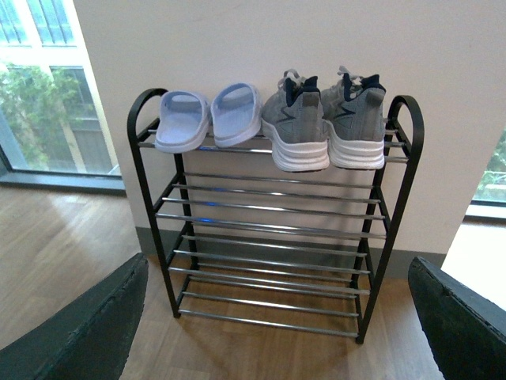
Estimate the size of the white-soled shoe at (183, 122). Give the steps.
Actual size ≈ 11.4 cm
Edges: (179, 152), (188, 92)
Size in pixels = √((188 − 179)² + (152 − 92)²) = 61 px
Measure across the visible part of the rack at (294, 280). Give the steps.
Actual size ≈ 49.4 cm
Edges: (147, 212), (400, 220)
Size in pixels = √((400 − 147)² + (220 − 212)²) = 253 px
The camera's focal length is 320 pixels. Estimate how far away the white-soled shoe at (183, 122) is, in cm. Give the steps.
Depth = focal length × actual size ÷ size in pixels = 320 × 11.4 ÷ 61 = 59.8 cm
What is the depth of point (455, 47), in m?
0.549
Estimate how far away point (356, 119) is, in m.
0.463
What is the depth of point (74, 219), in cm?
124.5
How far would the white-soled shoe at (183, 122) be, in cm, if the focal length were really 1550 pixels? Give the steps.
Depth = focal length × actual size ÷ size in pixels = 1550 × 11.4 ÷ 61 = 289.7 cm
